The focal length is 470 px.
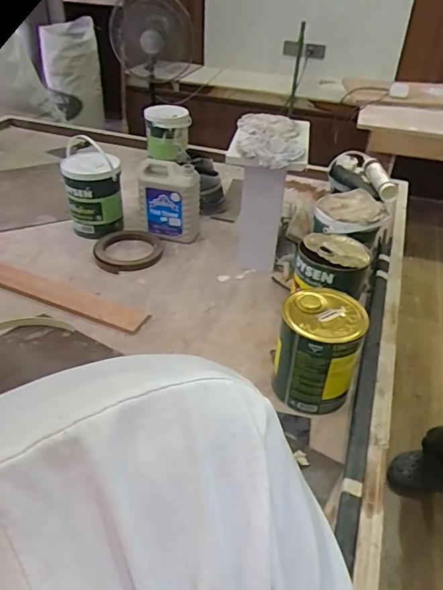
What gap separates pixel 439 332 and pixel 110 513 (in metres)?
1.682

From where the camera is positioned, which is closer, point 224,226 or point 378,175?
point 378,175

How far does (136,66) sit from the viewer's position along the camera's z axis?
260.6 cm

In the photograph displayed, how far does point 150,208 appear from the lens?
1451 millimetres

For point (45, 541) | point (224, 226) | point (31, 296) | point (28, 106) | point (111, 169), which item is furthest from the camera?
point (28, 106)

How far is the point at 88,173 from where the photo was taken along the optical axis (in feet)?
4.593

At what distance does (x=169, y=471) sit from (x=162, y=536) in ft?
0.078

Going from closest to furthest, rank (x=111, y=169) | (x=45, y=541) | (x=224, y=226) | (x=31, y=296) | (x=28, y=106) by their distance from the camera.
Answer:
(x=45, y=541), (x=31, y=296), (x=111, y=169), (x=224, y=226), (x=28, y=106)

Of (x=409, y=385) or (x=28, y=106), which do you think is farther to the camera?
(x=28, y=106)

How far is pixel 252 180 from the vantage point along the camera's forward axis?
1.304 meters

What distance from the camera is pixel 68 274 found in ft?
4.484

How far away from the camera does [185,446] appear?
19.2cm

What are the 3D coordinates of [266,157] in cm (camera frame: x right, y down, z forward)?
(10.7, -33.1, 113.4)

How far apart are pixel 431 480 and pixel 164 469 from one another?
1.189 metres

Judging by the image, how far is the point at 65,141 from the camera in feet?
7.129

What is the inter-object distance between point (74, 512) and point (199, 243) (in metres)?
1.330

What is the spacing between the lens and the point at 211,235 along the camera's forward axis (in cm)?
152.8

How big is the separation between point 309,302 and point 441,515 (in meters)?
0.681

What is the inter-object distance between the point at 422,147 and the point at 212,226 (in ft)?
3.137

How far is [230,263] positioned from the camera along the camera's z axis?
137.9 cm

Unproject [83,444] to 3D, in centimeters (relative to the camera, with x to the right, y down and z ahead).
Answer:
(-5.4, 5.8, 18.5)

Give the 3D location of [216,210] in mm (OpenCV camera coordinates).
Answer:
(-18, -295, 1645)

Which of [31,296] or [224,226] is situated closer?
[31,296]
